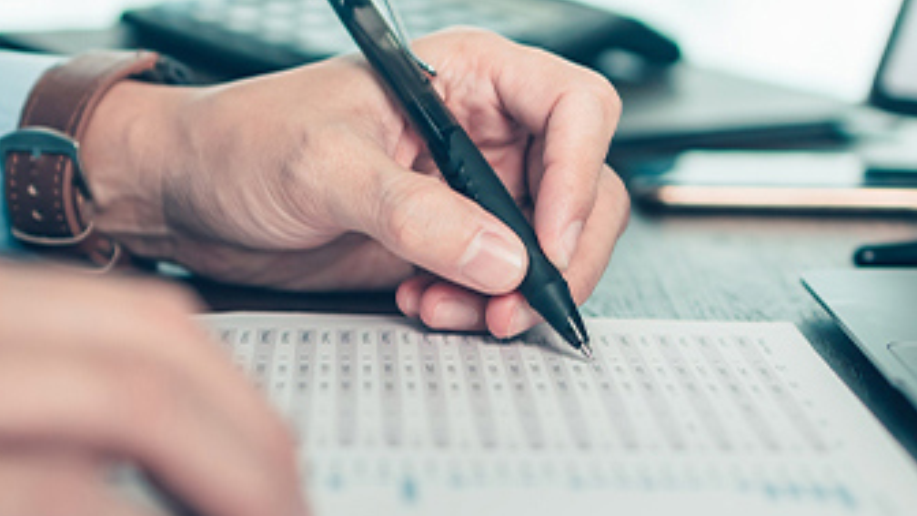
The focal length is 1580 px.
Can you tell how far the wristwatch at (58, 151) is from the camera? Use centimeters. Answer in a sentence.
The distance between the lens and the wristwatch at (58, 151) is 45.4 cm.
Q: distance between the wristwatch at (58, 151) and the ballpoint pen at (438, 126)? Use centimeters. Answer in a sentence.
The segment joining the wristwatch at (58, 151) and the ballpoint pen at (438, 126) has a length of 11.9 cm.
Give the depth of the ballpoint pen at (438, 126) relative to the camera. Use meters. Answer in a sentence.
Seen from the camera, the ballpoint pen at (438, 126) lies at a depth of 0.408 m.
